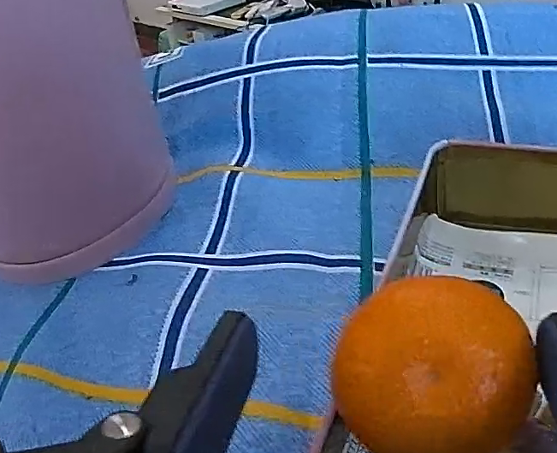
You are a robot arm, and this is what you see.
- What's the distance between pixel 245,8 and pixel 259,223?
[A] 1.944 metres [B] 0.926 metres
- A
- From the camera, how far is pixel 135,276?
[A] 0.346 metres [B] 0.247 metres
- B
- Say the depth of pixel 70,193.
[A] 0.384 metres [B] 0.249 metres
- B
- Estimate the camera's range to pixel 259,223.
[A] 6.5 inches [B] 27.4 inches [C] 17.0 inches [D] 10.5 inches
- D
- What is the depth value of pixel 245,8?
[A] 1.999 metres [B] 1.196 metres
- A
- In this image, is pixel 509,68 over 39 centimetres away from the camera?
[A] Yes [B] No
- B
